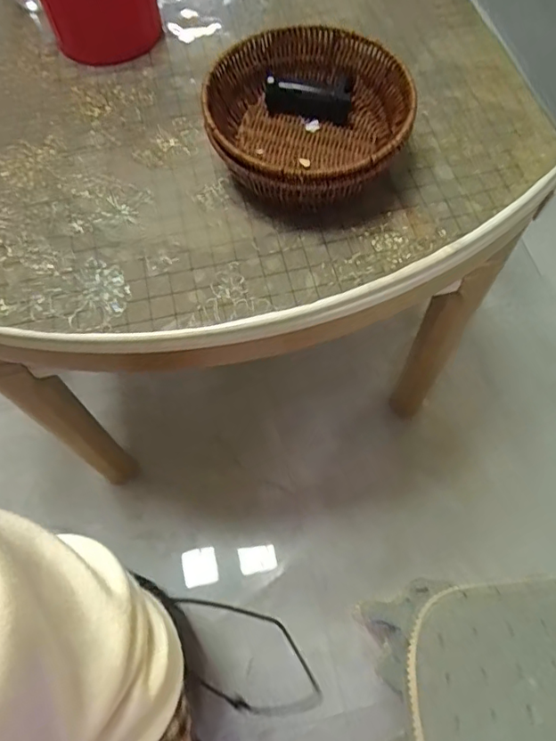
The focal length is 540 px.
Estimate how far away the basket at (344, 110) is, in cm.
61.4
